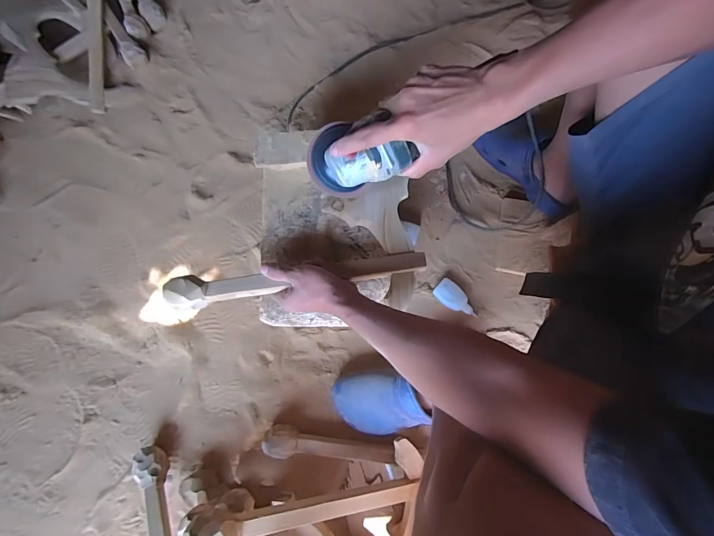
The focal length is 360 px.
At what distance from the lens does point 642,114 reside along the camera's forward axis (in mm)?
388

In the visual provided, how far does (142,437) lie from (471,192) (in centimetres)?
79.8

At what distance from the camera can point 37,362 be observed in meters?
0.716

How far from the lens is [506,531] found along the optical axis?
0.250 meters

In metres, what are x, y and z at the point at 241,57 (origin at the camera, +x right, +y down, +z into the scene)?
(-0.271, -0.495, 0.839)

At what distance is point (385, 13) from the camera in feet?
2.758

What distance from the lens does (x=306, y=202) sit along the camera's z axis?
1.939ft

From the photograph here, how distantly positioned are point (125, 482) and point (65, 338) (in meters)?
0.304

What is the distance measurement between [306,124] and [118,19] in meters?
0.489

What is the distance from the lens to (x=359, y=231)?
0.572 meters

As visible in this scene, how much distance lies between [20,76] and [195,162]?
0.390 metres

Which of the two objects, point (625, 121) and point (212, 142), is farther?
point (212, 142)

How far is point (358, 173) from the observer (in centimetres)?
42.0

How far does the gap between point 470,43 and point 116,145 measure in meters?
0.843

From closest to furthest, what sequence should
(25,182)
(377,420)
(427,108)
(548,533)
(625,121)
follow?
1. (548,533)
2. (427,108)
3. (625,121)
4. (377,420)
5. (25,182)

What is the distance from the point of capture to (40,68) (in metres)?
0.767

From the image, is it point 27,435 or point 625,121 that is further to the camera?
point 27,435

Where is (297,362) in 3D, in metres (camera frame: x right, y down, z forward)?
(-0.115, 0.183, 0.704)

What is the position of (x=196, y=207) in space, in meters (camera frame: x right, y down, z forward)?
(-0.345, -0.130, 0.774)

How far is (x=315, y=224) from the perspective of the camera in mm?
585

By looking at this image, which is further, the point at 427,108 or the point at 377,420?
the point at 377,420

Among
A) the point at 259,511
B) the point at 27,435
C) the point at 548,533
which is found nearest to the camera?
the point at 548,533

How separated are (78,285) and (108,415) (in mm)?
269
